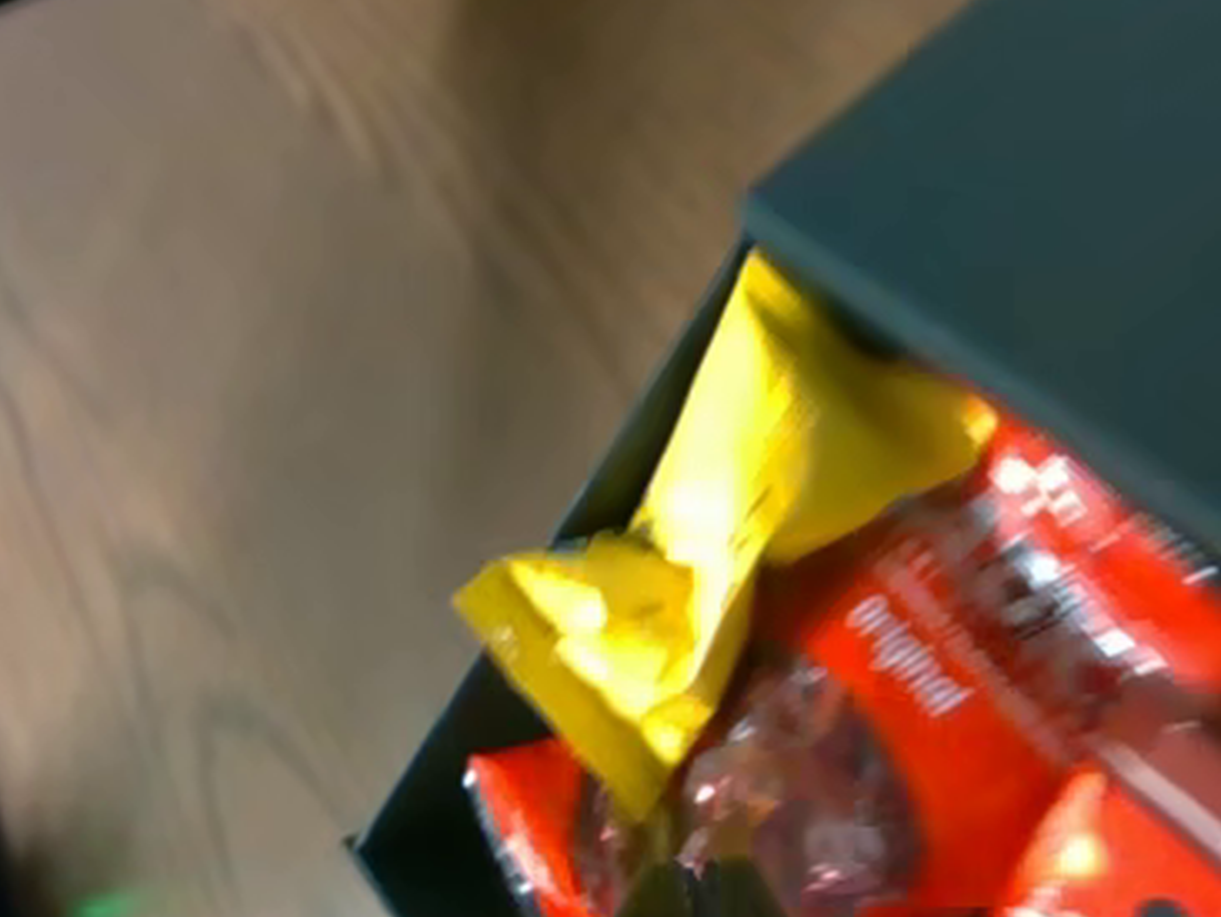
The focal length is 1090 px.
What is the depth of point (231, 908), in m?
0.42
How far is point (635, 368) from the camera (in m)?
0.34
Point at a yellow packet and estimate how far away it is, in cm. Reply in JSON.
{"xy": [822, 431], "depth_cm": 21.6}
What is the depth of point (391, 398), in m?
0.40
